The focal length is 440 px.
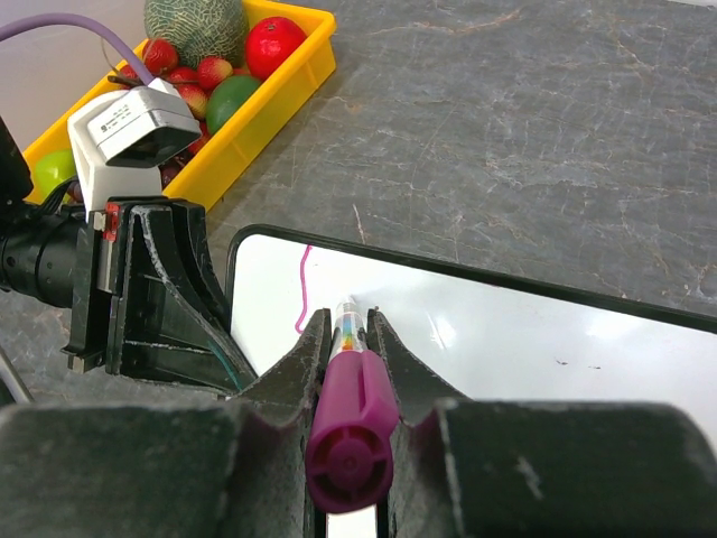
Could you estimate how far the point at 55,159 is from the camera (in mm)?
465

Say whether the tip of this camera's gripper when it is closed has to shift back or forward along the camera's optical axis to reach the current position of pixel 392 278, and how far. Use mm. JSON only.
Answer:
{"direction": "forward", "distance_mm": 65}

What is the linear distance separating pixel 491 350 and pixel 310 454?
0.498 ft

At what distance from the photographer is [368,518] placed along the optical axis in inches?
9.44

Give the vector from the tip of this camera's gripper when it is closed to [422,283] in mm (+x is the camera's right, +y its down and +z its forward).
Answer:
(34, -12, 59)

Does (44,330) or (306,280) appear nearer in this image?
(306,280)

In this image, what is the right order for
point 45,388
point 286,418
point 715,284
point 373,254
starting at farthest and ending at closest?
point 45,388, point 715,284, point 373,254, point 286,418

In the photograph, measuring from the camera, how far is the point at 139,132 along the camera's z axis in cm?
21.5

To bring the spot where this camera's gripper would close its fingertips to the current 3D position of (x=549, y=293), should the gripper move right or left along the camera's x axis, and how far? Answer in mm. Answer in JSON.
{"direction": "right", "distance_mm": 85}

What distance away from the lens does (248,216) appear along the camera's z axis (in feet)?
1.486

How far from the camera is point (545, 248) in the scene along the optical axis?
35.4cm

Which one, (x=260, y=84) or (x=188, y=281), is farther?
(x=260, y=84)

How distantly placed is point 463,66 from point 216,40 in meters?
0.281

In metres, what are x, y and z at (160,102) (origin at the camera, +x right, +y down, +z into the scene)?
(-0.101, -0.086, 0.223)

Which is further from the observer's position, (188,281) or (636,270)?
(636,270)

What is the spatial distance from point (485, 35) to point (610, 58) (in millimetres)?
134

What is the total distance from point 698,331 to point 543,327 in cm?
5.6

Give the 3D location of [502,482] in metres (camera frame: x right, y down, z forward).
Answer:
(0.010, 0.015, 0.031)

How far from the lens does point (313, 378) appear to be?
9.1cm

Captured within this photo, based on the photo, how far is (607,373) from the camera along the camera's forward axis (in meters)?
0.183

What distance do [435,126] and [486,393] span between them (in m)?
0.318

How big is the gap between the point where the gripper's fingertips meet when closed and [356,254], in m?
0.075

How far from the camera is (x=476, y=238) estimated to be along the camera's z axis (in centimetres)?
37.4

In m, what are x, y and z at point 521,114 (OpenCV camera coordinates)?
(0.161, -0.151, 0.424)

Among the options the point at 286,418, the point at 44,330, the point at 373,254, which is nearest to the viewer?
the point at 286,418

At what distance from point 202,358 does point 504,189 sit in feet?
0.944

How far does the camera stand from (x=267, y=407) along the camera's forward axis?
7.4 centimetres
